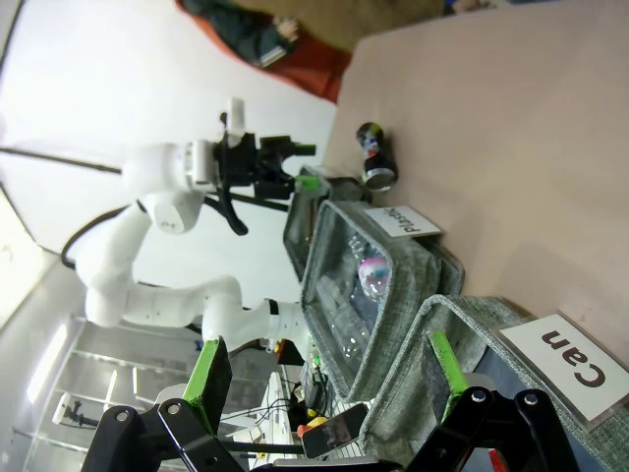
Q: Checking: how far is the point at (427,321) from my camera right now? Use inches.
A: 13.1 in
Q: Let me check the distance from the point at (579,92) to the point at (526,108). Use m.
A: 0.076 m
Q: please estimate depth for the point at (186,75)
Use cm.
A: 118.8 cm
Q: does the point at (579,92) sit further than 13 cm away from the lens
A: Yes
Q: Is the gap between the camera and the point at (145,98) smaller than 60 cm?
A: No
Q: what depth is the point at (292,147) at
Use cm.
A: 62.5 cm
